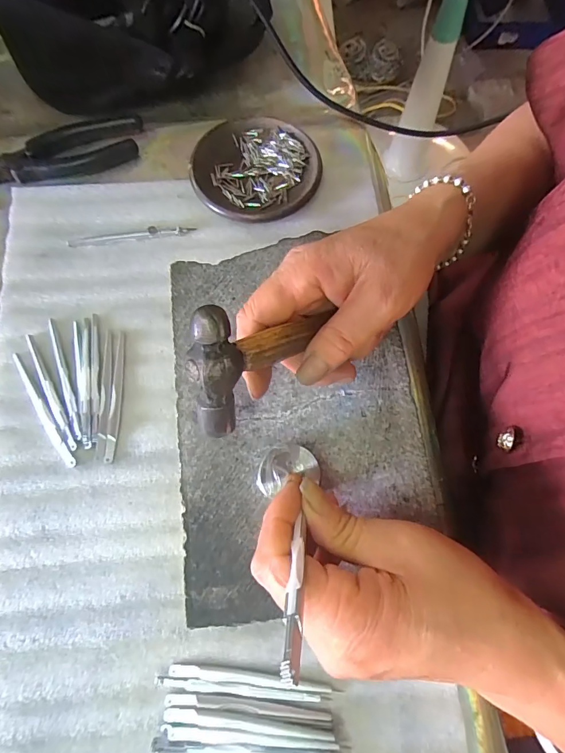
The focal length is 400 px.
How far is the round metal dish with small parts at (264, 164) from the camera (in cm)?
36.4
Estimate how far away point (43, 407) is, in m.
0.303
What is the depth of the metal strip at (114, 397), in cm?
31.0
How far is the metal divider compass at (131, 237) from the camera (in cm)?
35.1
